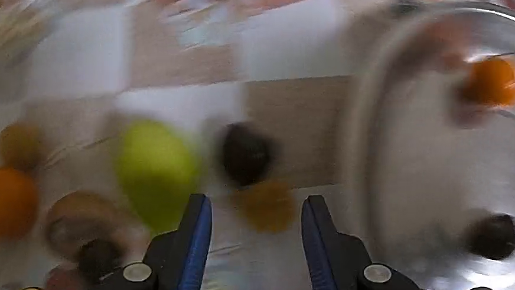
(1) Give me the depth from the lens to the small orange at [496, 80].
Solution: 17.7 cm
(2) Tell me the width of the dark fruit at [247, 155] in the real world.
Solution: 2.4 cm
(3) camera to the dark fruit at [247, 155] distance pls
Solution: 16.3 cm
